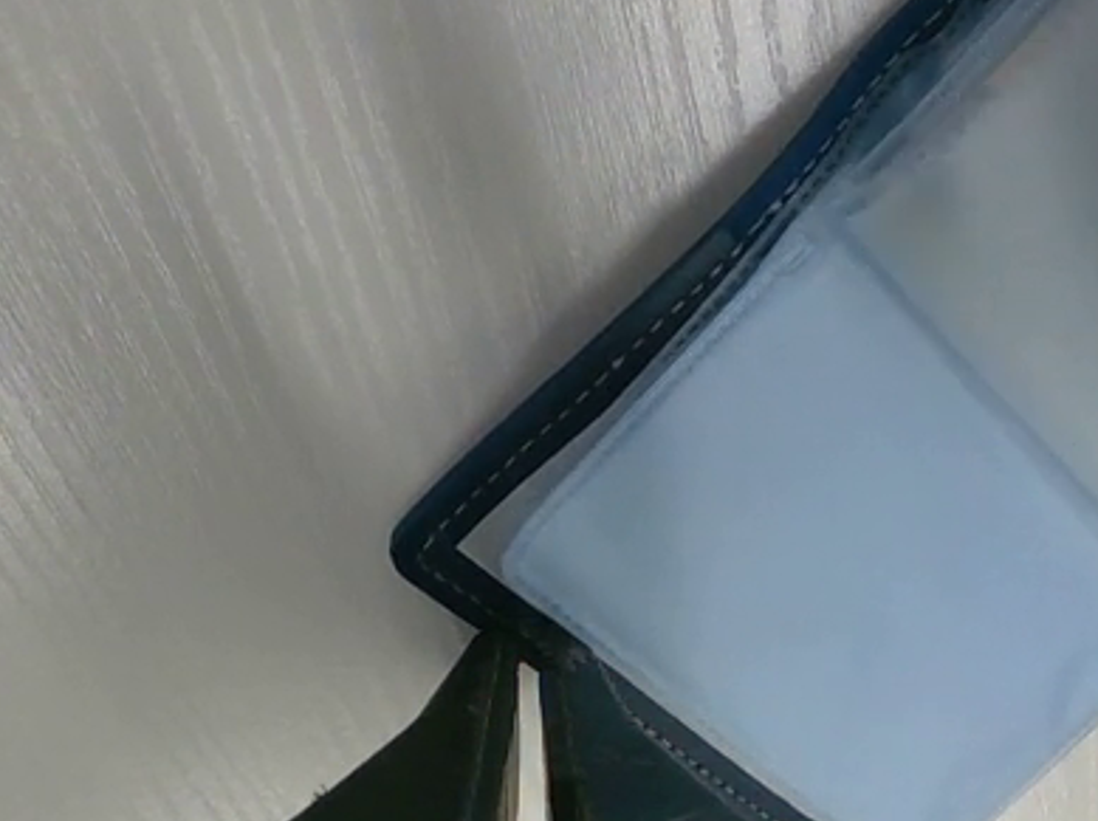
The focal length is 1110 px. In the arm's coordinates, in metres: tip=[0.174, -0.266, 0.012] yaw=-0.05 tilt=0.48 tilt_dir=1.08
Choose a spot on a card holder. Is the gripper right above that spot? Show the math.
Card holder: at (969, 421)
Where the gripper would land: (526, 648)
Error right in the picture ~ 0.060 m
Error up in the picture ~ 0.029 m
Picture right, in the arm's axes = (cos(yaw), sin(yaw)) = (cos(-0.05), sin(-0.05)) = (0.999, -0.050)
Picture up, in the arm's axes = (-sin(yaw), cos(yaw)) = (0.050, 0.999)
Move = error right * picture right + error up * picture up = 0.060 * (0.999, -0.050) + 0.029 * (0.050, 0.999) = (0.061, 0.026) m
Goal = tip + move = (0.174, -0.266) + (0.061, 0.026) = (0.235, -0.240) m
Distance to move = sqrt(0.061**2 + 0.026**2) = 0.066 m
Lined up (within 0.02 m)? 0.066 >= 0.02, so no
